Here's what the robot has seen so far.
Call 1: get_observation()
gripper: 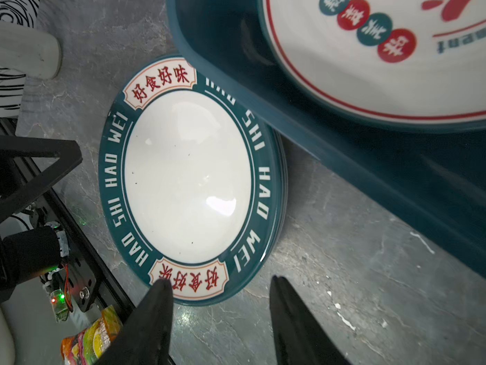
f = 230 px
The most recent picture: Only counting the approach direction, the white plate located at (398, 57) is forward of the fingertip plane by 8.1 centimetres.
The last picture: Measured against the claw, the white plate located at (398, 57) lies right.
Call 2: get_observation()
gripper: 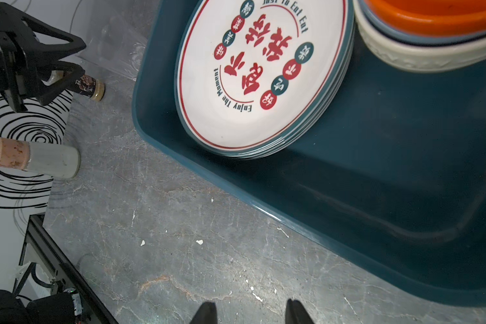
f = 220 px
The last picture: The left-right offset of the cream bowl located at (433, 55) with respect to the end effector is 10.9 centimetres right.
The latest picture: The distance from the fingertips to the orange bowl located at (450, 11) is 15.3 centimetres.
